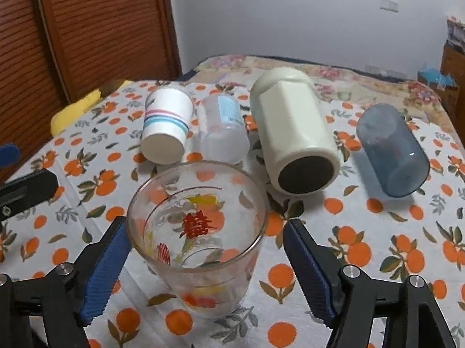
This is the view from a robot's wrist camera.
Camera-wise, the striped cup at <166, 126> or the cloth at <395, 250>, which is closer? cloth
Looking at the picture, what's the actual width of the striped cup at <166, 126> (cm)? 5.4
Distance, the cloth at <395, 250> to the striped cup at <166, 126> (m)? 0.271
